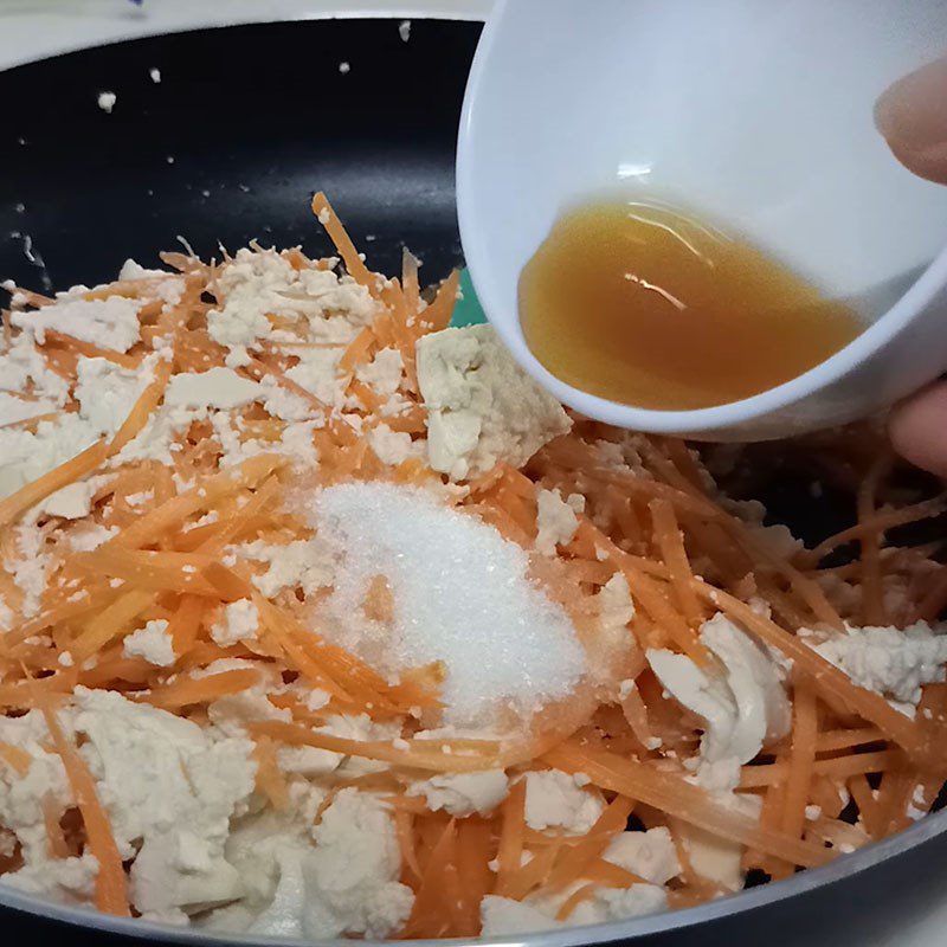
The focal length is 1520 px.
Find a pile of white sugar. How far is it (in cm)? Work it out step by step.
Position in the image: (446, 601)
Edges: (321, 493), (562, 696)
Span in the image = √((562 − 321)² + (696 − 493)²) = 315 px
Real span ≈ 6.5 cm
Distance from the camera = focal length × real span ÷ span in the image = 1520 × 6.5 ÷ 315 = 31.4 cm
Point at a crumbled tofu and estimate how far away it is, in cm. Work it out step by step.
Position in the image: (165, 797)
Edges: (115, 693), (214, 901)
Span in the image = √((214 − 115)² + (901 − 693)²) = 230 px
Real span ≈ 4.4 cm
Distance from the camera = focal length × real span ÷ span in the image = 1520 × 4.4 ÷ 230 = 29.1 cm
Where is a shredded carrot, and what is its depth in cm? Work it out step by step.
Position in the image: (680, 800)
Edges: (554, 748), (824, 862)
Span in the image = √((824 − 554)² + (862 − 748)²) = 293 px
Real span ≈ 5.6 cm
Distance from the camera = focal length × real span ÷ span in the image = 1520 × 5.6 ÷ 293 = 29.1 cm
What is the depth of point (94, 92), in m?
0.404
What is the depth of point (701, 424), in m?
0.257
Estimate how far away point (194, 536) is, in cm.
31.5
